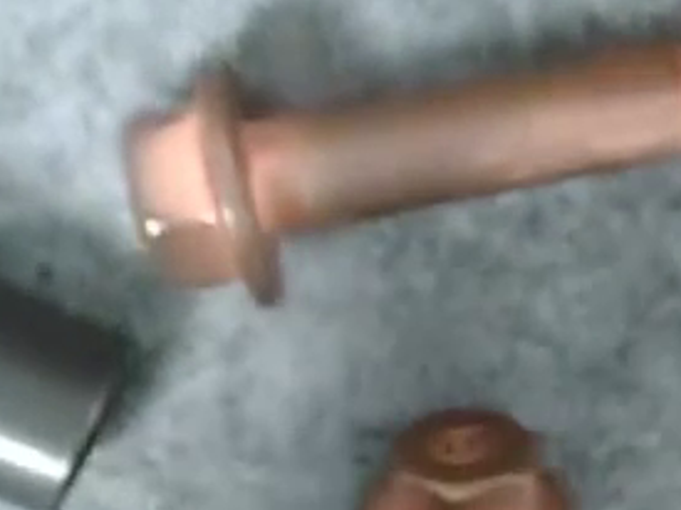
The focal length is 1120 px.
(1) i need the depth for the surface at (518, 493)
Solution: 4.4 in or so.
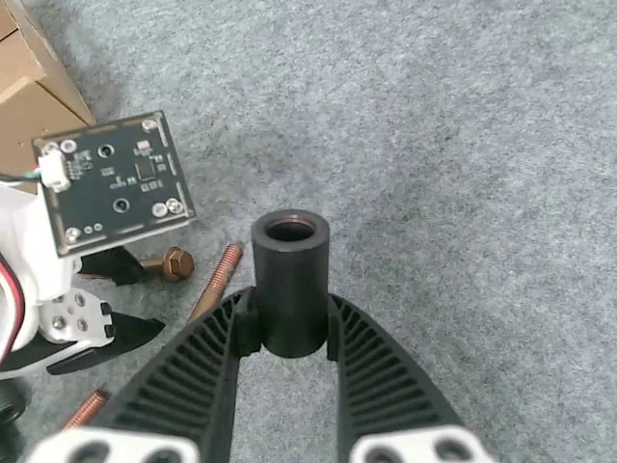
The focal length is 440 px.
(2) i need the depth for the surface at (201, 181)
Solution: 11.0 in or so.
